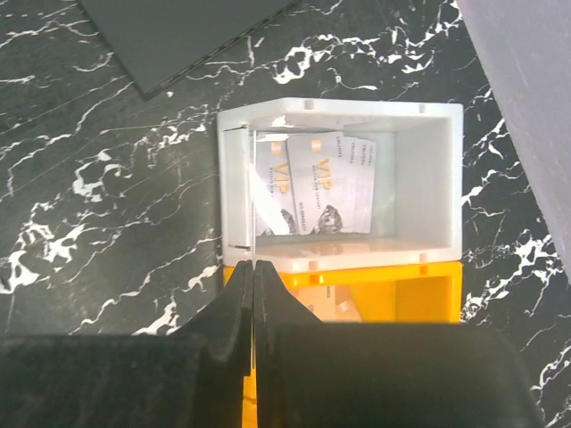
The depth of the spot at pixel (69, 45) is 0.29 m.
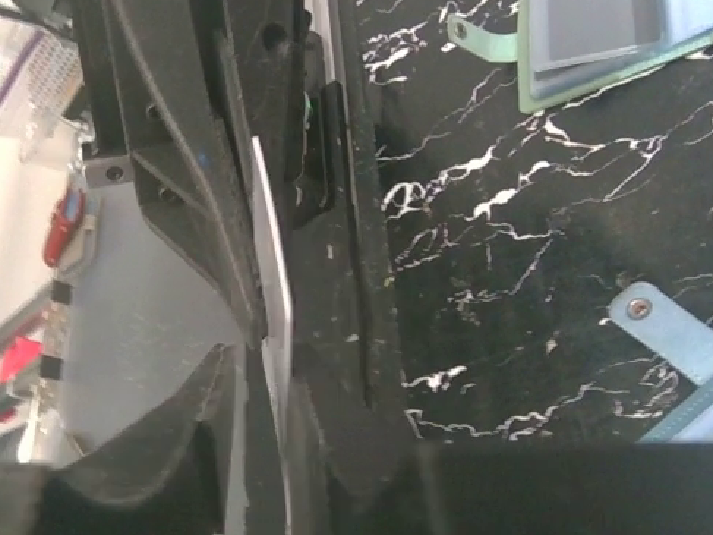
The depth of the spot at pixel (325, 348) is 0.47 m.
